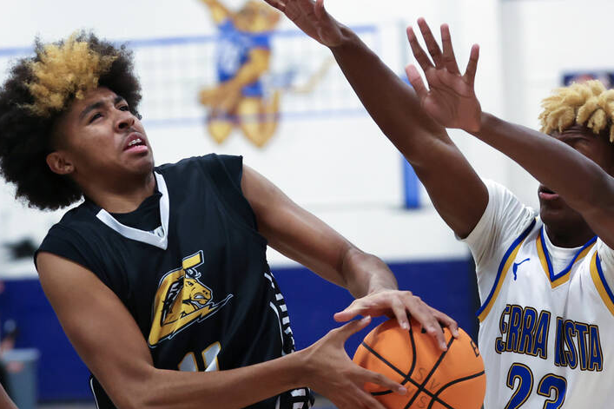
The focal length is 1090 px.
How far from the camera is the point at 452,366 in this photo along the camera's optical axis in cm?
232

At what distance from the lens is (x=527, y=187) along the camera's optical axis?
11.8 meters

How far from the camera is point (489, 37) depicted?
39.5 ft

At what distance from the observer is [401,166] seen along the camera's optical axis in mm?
12167

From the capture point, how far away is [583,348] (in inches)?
103

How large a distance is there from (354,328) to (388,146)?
33.6ft

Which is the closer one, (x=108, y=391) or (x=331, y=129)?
(x=108, y=391)

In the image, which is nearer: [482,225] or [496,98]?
[482,225]

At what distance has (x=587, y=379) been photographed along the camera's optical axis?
8.53 feet

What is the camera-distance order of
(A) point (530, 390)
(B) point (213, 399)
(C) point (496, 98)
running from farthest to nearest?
1. (C) point (496, 98)
2. (A) point (530, 390)
3. (B) point (213, 399)

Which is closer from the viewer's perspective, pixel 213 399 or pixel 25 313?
pixel 213 399

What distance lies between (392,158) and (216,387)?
33.5 ft

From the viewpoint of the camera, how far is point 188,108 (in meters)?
12.4

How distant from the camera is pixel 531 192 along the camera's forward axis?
11705mm

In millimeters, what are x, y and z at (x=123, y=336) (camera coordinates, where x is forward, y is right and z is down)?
(2230, -378, 272)

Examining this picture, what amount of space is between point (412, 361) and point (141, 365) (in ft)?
1.85

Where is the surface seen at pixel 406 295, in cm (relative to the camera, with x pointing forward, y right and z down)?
(228, 21, 19)

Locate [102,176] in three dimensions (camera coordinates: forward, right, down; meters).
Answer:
(2.49, -0.47, -0.06)

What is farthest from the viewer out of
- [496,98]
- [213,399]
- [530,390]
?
[496,98]

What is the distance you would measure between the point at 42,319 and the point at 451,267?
4.68 metres

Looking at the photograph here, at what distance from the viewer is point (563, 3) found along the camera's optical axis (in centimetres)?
1235

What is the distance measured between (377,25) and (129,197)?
33.1ft

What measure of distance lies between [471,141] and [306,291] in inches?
96.0
